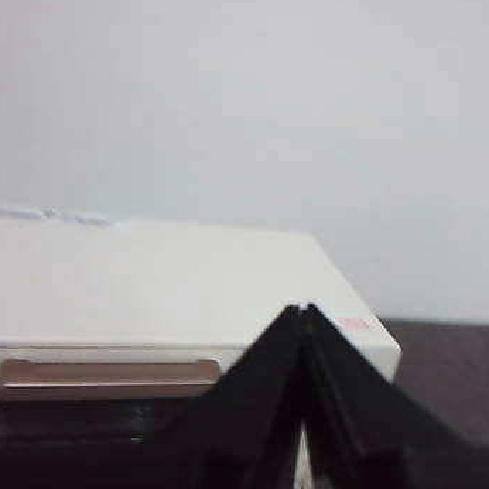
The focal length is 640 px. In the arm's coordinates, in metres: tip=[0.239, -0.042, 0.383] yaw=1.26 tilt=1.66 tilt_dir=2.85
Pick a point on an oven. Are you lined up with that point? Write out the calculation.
Oven: pixel (119, 294)
Going straight down, the gripper lands: below the image
Gap right in the image ≈ -0.094 m
Gap up in the image ≈ 0.315 m
Image right, in the arm's axes = (cos(yaw), sin(yaw)) = (cos(1.26), sin(1.26)) = (0.306, 0.952)
Image up, in the arm's axes = (-sin(yaw), cos(yaw)) = (-0.952, 0.306)
Move = gap right × image right + gap up × image up = -0.094 × (0.306, 0.952) + 0.315 × (-0.952, 0.306) = (-0.329, 0.007) m
Target = tip + move = (0.239, -0.042) + (-0.329, 0.007) = (-0.090, -0.035) m
Distance to move = √((-0.329)² + 0.007²) = 0.329 m
Lined up (within 0.02 m)? 0.329 ≥ 0.02, so no
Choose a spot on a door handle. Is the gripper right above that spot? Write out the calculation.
Door handle: pixel (108, 375)
Going straight down, the gripper lands: below the image
Gap right in the image ≈ -0.079 m
Gap up in the image ≈ 0.247 m
Image right, in the arm's axes = (cos(yaw), sin(yaw)) = (cos(1.26), sin(1.26)) = (0.306, 0.952)
Image up, in the arm's axes = (-sin(yaw), cos(yaw)) = (-0.952, 0.306)
Move = gap right × image right + gap up × image up = -0.079 × (0.306, 0.952) + 0.247 × (-0.952, 0.306) = (-0.259, 0.000) m
Target = tip + move = (0.239, -0.042) + (-0.259, 0.000) = (-0.020, -0.042) m
Distance to move = √((-0.259)² + 0.000²) = 0.259 m
Lined up (within 0.02 m)? 0.259 ≥ 0.02, so no
